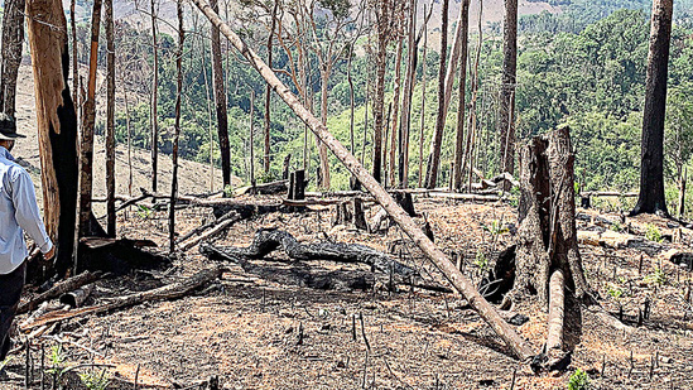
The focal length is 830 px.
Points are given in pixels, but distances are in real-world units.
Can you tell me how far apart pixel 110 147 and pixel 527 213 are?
14.8 feet

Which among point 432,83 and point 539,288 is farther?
point 432,83

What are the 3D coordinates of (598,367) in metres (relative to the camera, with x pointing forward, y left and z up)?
(6.05, -1.83, -1.25)

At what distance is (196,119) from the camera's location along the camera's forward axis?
47099mm

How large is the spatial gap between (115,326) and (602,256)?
6004 millimetres

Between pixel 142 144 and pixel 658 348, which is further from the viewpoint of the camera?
pixel 142 144

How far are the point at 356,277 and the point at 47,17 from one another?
3971mm

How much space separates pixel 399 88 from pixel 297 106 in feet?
49.7

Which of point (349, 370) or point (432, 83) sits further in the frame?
point (432, 83)

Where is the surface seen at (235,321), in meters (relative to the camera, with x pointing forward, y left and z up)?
(7.09, 0.92, -1.05)

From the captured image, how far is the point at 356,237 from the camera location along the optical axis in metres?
11.1

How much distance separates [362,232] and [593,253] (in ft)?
10.1

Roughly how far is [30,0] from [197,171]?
1096 inches

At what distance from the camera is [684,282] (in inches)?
358

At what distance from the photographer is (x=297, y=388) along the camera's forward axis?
5537 millimetres

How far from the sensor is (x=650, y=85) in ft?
45.9

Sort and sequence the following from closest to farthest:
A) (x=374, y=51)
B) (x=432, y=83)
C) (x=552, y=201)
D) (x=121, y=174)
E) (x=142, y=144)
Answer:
(x=552, y=201)
(x=374, y=51)
(x=121, y=174)
(x=142, y=144)
(x=432, y=83)

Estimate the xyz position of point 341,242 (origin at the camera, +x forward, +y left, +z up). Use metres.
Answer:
(10.37, 0.05, -0.59)

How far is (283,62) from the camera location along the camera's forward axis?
58.9 m

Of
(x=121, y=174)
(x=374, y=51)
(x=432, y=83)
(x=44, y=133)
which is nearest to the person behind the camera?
(x=44, y=133)

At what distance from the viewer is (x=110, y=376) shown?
5605mm

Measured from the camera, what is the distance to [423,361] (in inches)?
242

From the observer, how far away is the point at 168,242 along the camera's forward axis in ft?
37.4
